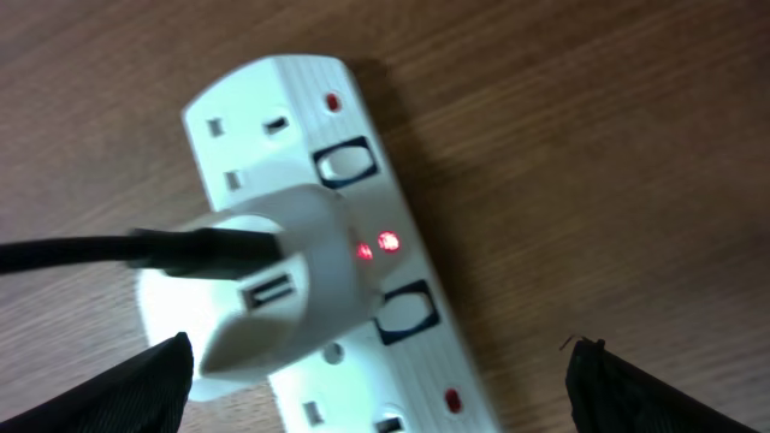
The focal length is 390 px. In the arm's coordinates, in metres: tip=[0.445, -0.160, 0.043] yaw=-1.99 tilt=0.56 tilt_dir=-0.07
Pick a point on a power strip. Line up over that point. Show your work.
Power strip: pixel (282, 134)
Spot straight below the gripper: (401, 333)
Gap right in the image ≈ -0.042 m
Gap up in the image ≈ 0.068 m
Image right, in the arm's axes = (cos(yaw), sin(yaw)) = (cos(-1.99), sin(-1.99)) = (-0.407, -0.913)
Image up, in the arm's axes = (-sin(yaw), cos(yaw)) = (0.913, -0.407)
Move = gap right × image right + gap up × image up = -0.042 × (-0.407, -0.913) + 0.068 × (0.913, -0.407) = (0.079, 0.011) m
Goal = tip + move = (0.445, -0.160) + (0.079, 0.011) = (0.524, -0.149) m
Length of the move = √(0.079² + 0.011²) = 0.080 m
Lined up before the move (within 0.02 m)? 0.080 ≥ 0.02, so no
